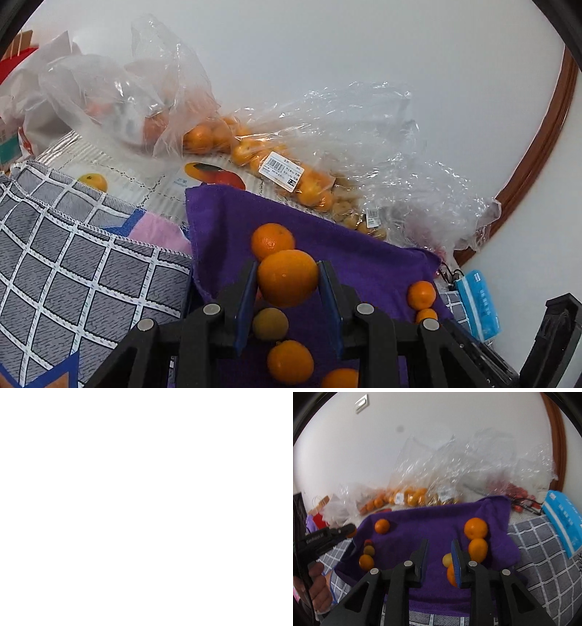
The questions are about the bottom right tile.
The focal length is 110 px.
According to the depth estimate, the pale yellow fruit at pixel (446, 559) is 15.9 cm from the camera.
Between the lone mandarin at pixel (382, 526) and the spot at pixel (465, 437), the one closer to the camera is the lone mandarin at pixel (382, 526).
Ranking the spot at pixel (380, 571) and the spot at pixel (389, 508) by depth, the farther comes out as the spot at pixel (389, 508).
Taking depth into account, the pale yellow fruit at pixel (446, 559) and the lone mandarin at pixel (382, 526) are 18.1 cm apart.
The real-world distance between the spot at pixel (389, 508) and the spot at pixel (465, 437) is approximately 36.2 cm.
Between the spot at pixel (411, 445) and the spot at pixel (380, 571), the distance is 30.9 cm.
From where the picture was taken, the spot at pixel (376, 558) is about 19.7 cm away.
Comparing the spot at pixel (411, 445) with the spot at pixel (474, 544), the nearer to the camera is the spot at pixel (474, 544).
